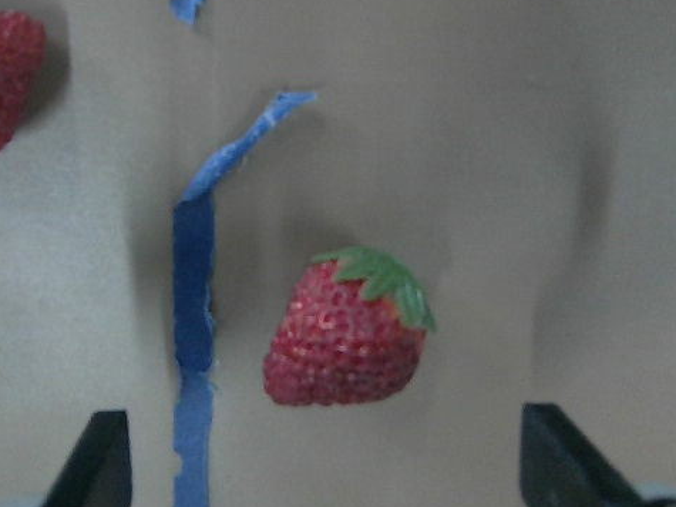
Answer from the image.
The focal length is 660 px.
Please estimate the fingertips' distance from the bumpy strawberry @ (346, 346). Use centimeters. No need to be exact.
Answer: 4 cm.
